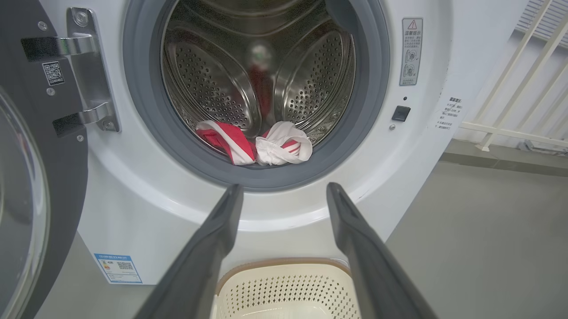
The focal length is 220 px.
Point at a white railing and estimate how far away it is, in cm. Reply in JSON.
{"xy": [494, 130], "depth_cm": 114.0}
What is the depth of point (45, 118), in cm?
19.1
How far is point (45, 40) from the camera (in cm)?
18.3
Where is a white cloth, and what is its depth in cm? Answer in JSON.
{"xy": [275, 155], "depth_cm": 40.0}
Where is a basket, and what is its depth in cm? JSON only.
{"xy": [278, 288], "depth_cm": 47.6}
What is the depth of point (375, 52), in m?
0.266
